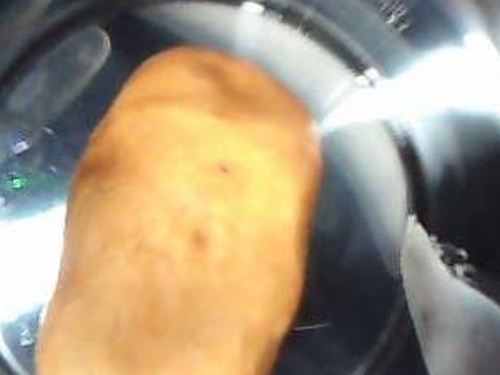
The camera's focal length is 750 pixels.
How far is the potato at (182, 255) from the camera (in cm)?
16.4
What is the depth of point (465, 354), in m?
0.113
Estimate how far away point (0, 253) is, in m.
0.228
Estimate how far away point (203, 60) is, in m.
0.169
